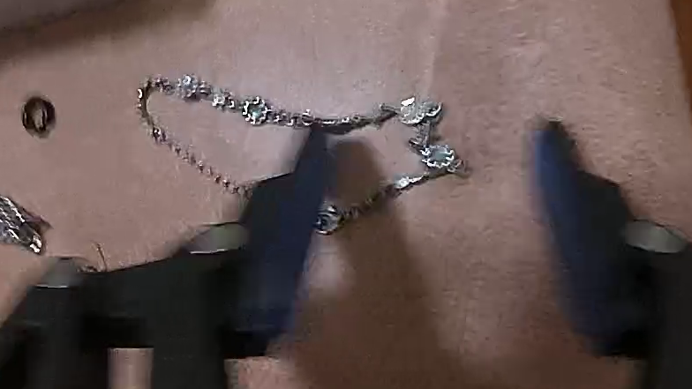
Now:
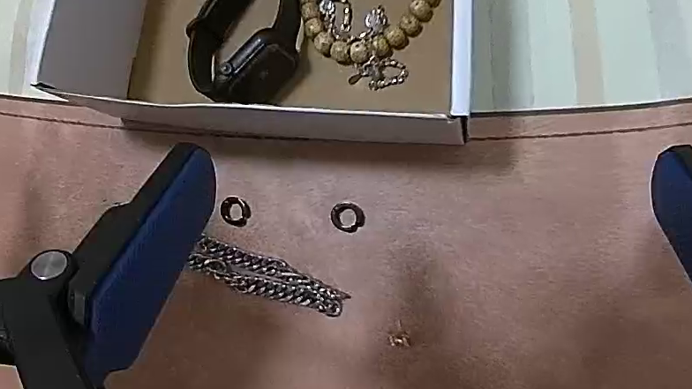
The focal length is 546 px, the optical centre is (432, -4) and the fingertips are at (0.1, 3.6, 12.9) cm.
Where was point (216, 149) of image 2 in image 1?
out of view
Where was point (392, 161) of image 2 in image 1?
[90, 35]
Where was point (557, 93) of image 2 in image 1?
out of view
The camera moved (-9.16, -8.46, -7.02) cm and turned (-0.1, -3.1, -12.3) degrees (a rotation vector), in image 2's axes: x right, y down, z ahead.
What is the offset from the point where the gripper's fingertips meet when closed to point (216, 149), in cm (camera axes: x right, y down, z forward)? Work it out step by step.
Match in image 1: out of view, so can't triangulate
Estimated depth ≈ 23.9 cm
Right of the camera ≈ -10.3 cm
Down from the camera ≈ 7.3 cm
From the fingertips = (right, down, depth) − fingertips = (-10.3, 7.3, 23.9) − (0.1, 3.6, 12.9) = (-10.4, 3.7, 11.0) cm
If I closed now, would that point be between the fingertips? no
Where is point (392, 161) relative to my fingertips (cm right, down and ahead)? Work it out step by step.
Match in image 1: (90, 35)
Lens distortion: too large to triangulate
Estimated depth ≈ 23.2 cm
Right of the camera ≈ -1.8 cm
Down from the camera ≈ 7.3 cm
From the fingertips = (right, down, depth) − fingertips = (-1.8, 7.3, 23.2) − (0.1, 3.6, 12.9) = (-1.9, 3.7, 10.3) cm
If I closed now, would that point be between the fingertips? no
